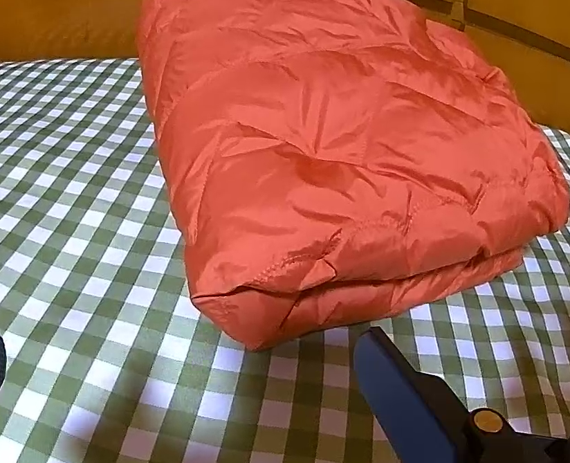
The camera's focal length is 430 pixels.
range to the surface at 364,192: 0.208 meters
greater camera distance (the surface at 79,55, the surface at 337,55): the surface at 79,55
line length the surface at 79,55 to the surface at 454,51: 0.529 meters
